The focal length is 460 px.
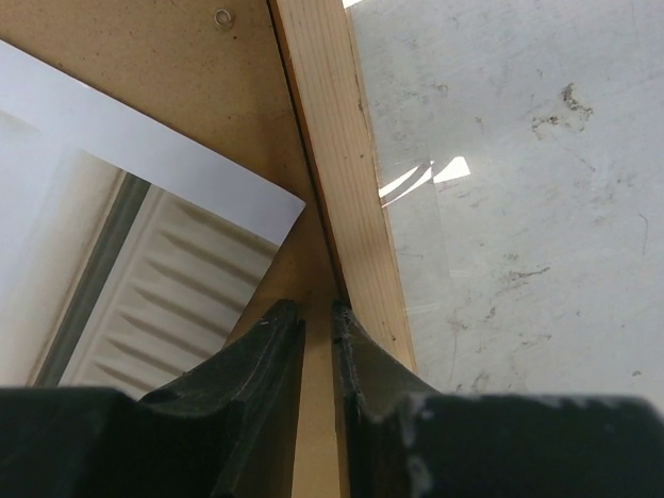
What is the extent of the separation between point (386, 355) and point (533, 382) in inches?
4.91

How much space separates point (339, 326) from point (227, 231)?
44 millimetres

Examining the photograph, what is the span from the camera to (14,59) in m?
0.108

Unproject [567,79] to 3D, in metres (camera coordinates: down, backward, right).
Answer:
(-0.053, -0.143, 0.073)

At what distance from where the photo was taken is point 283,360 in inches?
4.23

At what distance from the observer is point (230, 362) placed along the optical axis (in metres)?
0.091

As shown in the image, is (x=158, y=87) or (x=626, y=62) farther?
(x=626, y=62)

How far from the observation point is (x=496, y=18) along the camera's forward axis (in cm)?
13.2

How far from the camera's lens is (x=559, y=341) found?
184mm

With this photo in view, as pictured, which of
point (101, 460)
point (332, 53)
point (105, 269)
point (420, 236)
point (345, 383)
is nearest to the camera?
point (101, 460)

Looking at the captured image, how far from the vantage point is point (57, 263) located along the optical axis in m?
0.128

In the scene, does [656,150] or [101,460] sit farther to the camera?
[656,150]

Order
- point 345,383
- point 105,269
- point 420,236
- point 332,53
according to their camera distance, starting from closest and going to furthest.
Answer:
point 345,383, point 332,53, point 105,269, point 420,236

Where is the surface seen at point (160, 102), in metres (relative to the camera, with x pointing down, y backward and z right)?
(-0.038, -0.119, -0.044)

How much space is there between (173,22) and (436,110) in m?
0.076

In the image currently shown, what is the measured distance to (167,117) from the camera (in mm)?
120

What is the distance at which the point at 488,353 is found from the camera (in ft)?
0.588

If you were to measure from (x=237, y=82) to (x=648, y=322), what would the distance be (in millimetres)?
187

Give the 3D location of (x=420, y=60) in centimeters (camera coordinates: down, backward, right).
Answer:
(-5.4, -13.2, 2.5)

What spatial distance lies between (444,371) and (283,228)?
3.54 inches

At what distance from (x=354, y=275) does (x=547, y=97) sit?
8.3 centimetres

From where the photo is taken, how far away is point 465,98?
0.139 metres

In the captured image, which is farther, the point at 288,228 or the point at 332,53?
the point at 288,228
